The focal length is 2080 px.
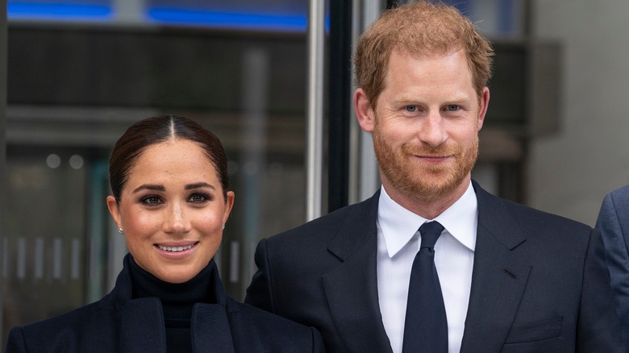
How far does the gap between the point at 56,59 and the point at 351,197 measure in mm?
3920

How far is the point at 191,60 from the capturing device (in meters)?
11.5

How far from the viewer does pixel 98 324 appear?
4.47m

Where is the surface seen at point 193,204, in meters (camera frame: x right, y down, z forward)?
(-0.26, 0.06, 4.48)

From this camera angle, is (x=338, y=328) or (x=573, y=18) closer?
(x=338, y=328)

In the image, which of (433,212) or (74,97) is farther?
(74,97)

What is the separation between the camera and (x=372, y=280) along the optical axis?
4.71m

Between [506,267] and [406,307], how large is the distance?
266 mm

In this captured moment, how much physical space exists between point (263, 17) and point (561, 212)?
1.94m

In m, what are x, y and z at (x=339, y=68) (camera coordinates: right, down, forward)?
(0.09, -0.38, 7.36)

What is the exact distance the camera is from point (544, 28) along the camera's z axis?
1118cm

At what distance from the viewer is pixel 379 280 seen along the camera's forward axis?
4762 mm

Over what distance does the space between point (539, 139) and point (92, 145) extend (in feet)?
7.91

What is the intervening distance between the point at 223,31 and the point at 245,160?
0.73 metres

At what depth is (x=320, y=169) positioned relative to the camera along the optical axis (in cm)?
757

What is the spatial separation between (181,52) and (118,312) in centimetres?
703

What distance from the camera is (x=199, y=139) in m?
4.58

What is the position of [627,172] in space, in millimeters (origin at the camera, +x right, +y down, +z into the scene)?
(1547, -22, 10266)

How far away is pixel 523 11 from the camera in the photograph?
1112 cm

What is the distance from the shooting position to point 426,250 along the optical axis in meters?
4.65
